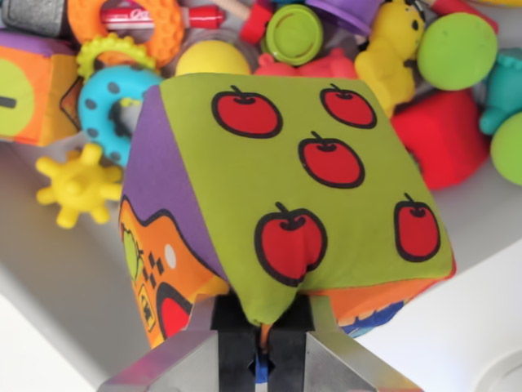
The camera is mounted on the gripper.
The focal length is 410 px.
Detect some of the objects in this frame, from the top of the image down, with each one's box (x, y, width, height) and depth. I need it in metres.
1. yellow toy figure: [355, 0, 70, 118]; 0.327 m
2. orange toy ring: [68, 0, 116, 67]; 0.323 m
3. red toy block: [240, 0, 33, 45]; 0.336 m
4. green round toy cup: [265, 4, 58, 62]; 0.328 m
5. red marker pen: [100, 5, 125, 25]; 0.337 m
6. green ball: [418, 13, 80, 78]; 0.318 m
7. yellow spiky toy: [77, 33, 80, 49]; 0.338 m
8. yellow ball: [175, 40, 76, 36]; 0.319 m
9. blue spotted ring: [78, 65, 84, 102]; 0.335 m
10. red toy block: [392, 90, 97, 99]; 0.337 m
11. yellow spiky toy: [36, 144, 86, 85]; 0.351 m

